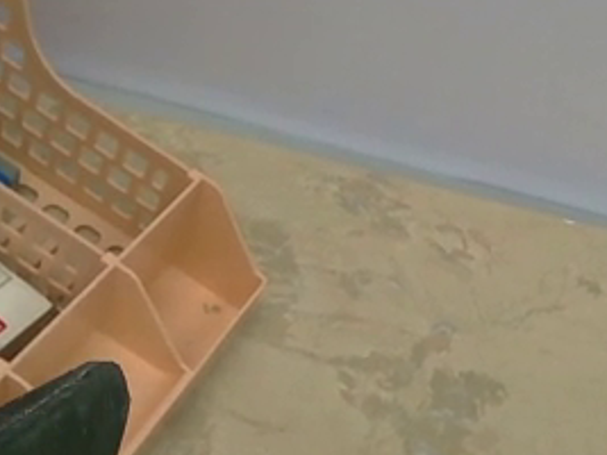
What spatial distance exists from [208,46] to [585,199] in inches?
14.22

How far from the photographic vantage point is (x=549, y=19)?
0.637 meters

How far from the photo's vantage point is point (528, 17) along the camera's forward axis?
636mm

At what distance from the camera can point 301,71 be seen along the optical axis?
26.67 inches

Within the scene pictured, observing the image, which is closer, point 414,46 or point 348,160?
point 414,46

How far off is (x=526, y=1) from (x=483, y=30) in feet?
0.127

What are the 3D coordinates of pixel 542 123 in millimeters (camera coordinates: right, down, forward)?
(198, -86, 715)

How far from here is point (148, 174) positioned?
538 mm

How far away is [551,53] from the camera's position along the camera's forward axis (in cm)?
65.9

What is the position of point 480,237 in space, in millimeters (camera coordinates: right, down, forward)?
(144, 8, 703)

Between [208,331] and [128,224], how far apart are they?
0.275 feet

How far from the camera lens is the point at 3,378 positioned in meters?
0.413

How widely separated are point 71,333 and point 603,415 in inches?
15.05

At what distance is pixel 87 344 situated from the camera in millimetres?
501

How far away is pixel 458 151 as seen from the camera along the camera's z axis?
73.8 centimetres

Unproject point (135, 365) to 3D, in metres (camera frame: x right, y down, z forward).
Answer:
(-0.090, 0.075, 0.503)

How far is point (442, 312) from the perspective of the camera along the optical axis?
25.17 inches

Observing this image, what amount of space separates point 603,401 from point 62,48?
47.2 centimetres

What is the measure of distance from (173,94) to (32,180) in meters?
0.143
